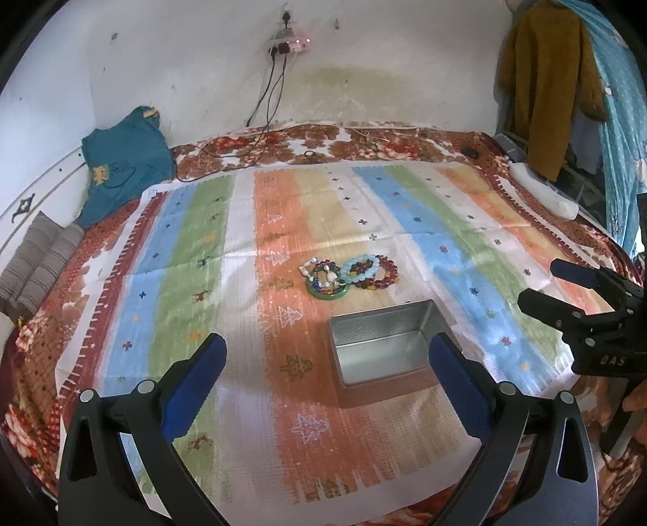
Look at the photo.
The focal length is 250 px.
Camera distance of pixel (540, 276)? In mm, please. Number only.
431
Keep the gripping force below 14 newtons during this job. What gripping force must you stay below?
14 newtons
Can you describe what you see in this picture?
Black and blue gripper jaws reach over a colourful striped cloth holding beaded bracelets and an empty metal tin, with clothes, cushions and a wall socket around it.
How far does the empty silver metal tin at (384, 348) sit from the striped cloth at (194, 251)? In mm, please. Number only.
402
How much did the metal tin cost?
I can't tell its price from the photo.
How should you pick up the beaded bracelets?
Grip them gently and lift slowly so the strings don't stretch or snap.
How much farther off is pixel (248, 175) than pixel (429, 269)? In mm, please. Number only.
269
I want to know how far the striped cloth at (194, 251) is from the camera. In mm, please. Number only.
457
